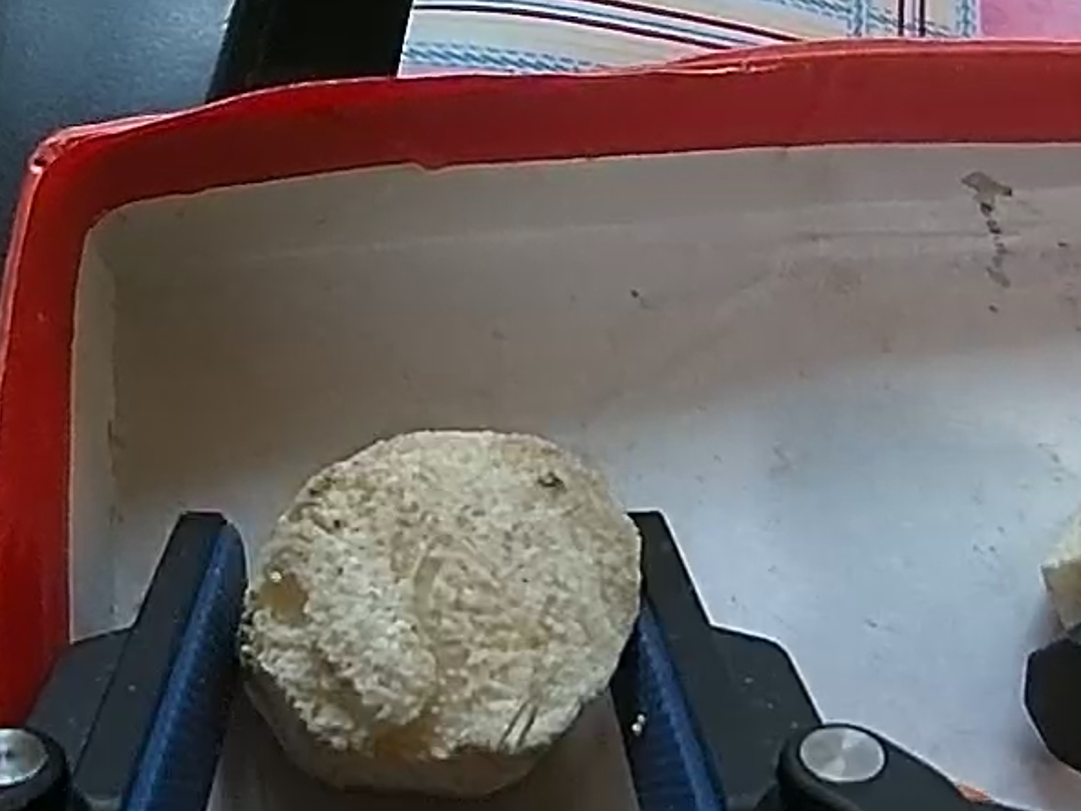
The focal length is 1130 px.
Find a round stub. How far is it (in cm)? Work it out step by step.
Location: (443, 610)
Endpoints: (248, 591), (628, 630)
Span in pixels = sqrt((628 - 248)^2 + (630 - 591)^2) = 382 px
Actual span ≈ 3.6 cm
Distance = focal length * actual span / span in pixels = 1130 * 3.6 / 382 = 10.6 cm
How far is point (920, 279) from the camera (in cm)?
14.8
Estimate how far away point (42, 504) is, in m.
0.112
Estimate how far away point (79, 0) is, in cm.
18.3
